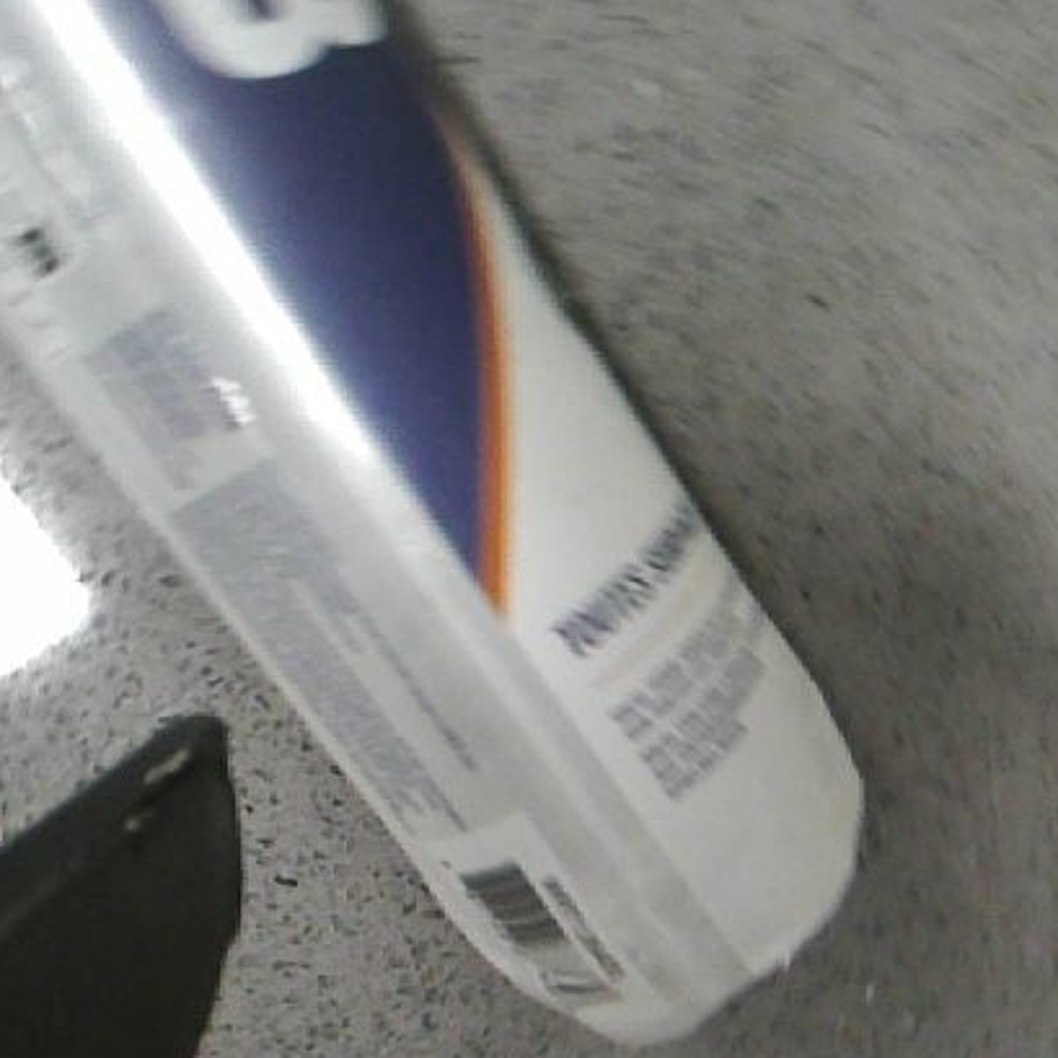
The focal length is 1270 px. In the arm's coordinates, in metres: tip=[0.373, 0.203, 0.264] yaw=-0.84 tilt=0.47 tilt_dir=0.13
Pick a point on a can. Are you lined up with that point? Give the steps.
Can: at (143, 107)
Going straight down, the gripper lands at: (551, 688)
Offset right in the image ≈ -0.053 m
Offset up in the image ≈ 0.081 m
Image right, in the arm's axes = (cos(yaw), sin(yaw)) = (cos(-0.84), sin(-0.84)) = (0.667, -0.745)
Image up, in the arm's axes = (-sin(yaw), cos(yaw)) = (0.745, 0.667)
Move = offset right * image right + offset up * image up = -0.053 * (0.667, -0.745) + 0.081 * (0.745, 0.667) = (0.025, 0.094) m
New position = tip + move = (0.373, 0.203) + (0.025, 0.094) = (0.398, 0.297) m
Length of the move = sqrt(0.025^2 + 0.094^2) = 0.097 m
Lined up (within 0.02 m)? 0.097 >= 0.02, so no
